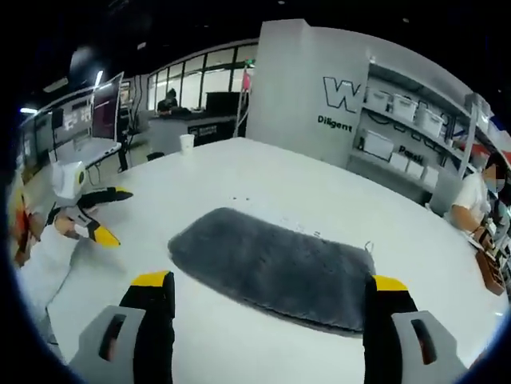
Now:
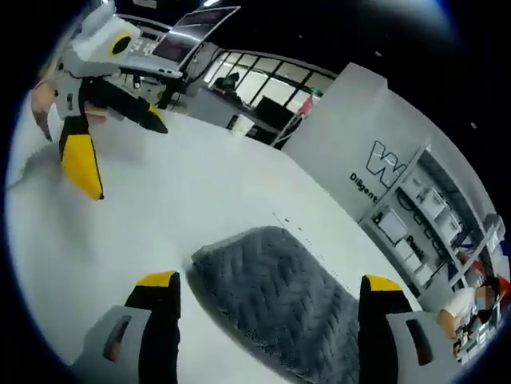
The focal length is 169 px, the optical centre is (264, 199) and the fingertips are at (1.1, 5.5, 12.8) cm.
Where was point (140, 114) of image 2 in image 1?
[112, 197]
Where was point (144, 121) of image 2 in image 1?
[116, 199]
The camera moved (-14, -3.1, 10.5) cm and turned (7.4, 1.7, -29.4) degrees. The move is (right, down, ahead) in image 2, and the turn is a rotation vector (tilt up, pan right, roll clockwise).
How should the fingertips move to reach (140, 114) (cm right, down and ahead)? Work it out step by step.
Match in image 1: (112, 197)
Lens distortion: too large to triangulate
Depth by eye ≈ 15.3 cm
Right of the camera ≈ -16.0 cm
Down from the camera ≈ -11.1 cm
From the fingertips = (right, down, depth) − fingertips = (-16.0, -11.1, 15.3) − (1.1, 5.5, 12.8) = (-17.1, -16.6, 2.5) cm
Between the fingers? no
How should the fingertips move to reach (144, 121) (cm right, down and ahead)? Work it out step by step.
Match in image 1: (116, 199)
Lens distortion: too large to triangulate
Depth by eye ≈ 16.2 cm
Right of the camera ≈ -15.8 cm
Down from the camera ≈ -10.3 cm
From the fingertips = (right, down, depth) − fingertips = (-15.8, -10.3, 16.2) − (1.1, 5.5, 12.8) = (-16.9, -15.8, 3.4) cm
Between the fingers? no
